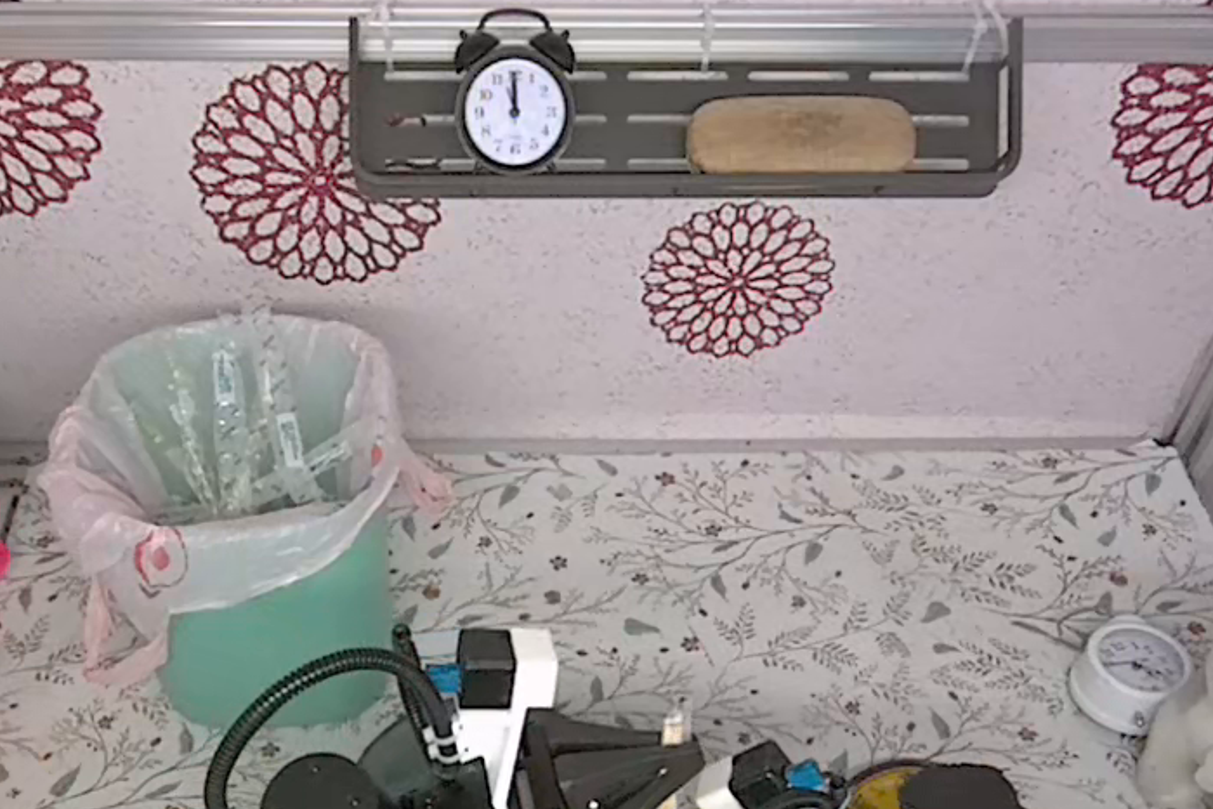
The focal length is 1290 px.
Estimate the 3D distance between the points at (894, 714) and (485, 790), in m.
0.501
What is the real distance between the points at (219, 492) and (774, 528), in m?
0.518
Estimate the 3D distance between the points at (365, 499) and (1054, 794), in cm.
58.3
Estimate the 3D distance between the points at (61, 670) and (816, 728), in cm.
62.4
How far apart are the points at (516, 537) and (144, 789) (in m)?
0.388
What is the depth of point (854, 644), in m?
1.100
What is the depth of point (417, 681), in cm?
60.5
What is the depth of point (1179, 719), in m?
0.962
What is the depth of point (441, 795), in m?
0.676
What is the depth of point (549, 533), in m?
1.179
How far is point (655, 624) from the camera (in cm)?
111.4
